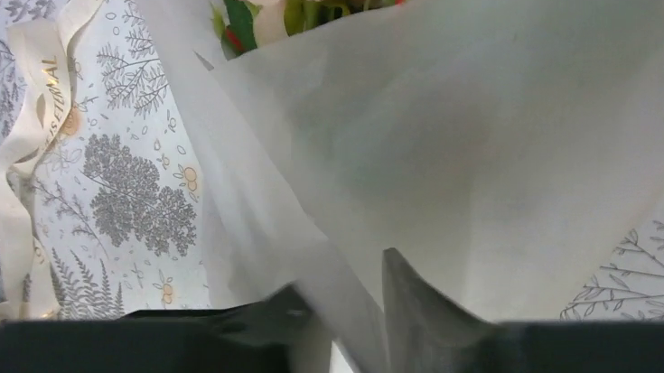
<question>How far left or right should I steer the arm to line up with the cream ribbon?
A. right: 26 cm
B. left: 26 cm</question>
<answer>B. left: 26 cm</answer>
<question>What's the approach distance from the fingertips to the cream ribbon?
A. 22 cm
B. 15 cm</question>
<answer>A. 22 cm</answer>
